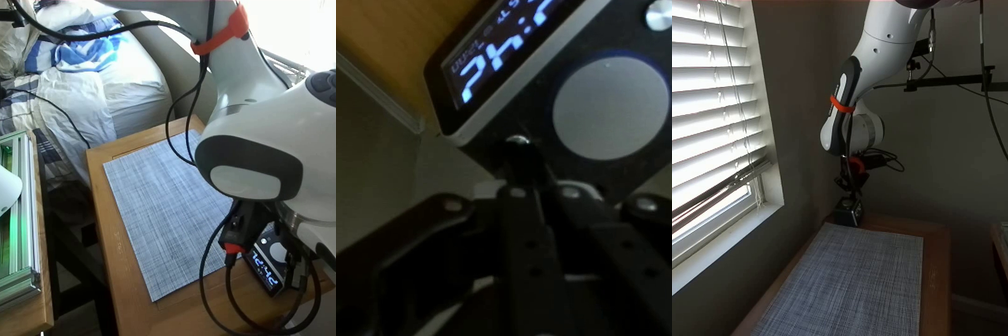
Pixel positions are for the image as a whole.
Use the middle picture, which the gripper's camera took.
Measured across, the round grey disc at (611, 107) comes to 40 millimeters.
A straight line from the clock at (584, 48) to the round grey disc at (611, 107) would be 23 millimeters long.
